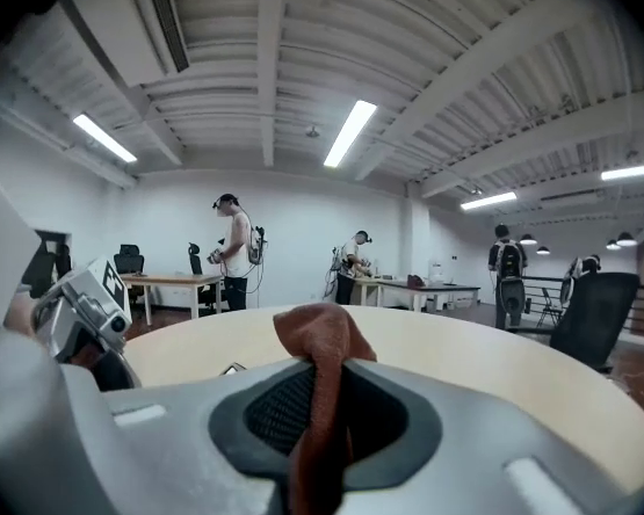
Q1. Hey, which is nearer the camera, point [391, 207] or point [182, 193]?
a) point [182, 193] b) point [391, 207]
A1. a) point [182, 193]

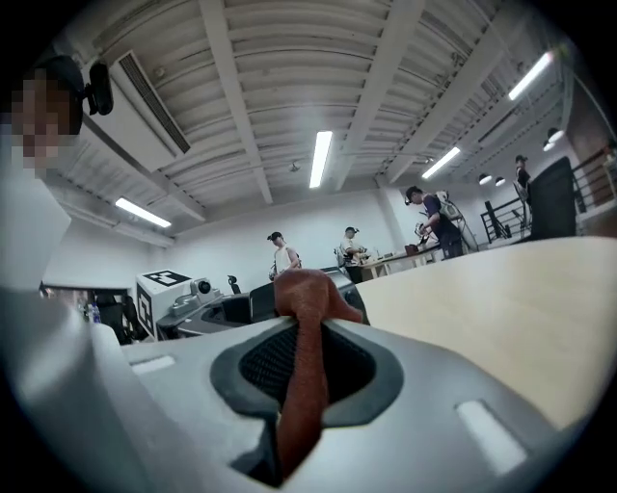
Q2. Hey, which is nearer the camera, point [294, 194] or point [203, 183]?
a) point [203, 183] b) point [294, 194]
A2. a) point [203, 183]

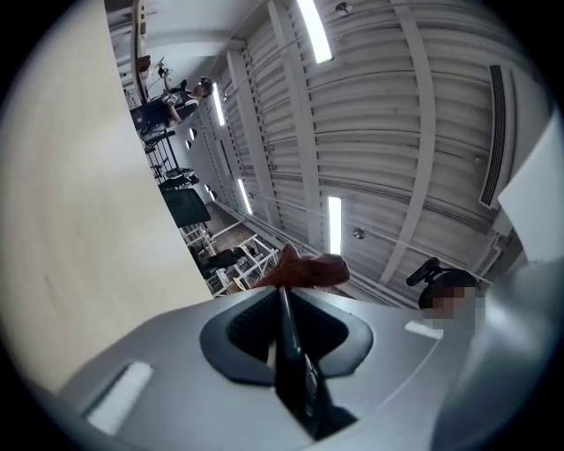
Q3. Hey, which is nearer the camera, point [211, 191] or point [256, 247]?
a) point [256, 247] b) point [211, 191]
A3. a) point [256, 247]

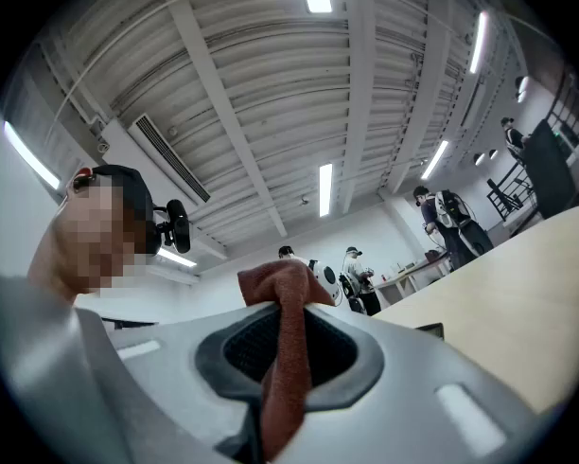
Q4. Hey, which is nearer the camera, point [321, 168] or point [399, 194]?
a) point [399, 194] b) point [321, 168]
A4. b) point [321, 168]

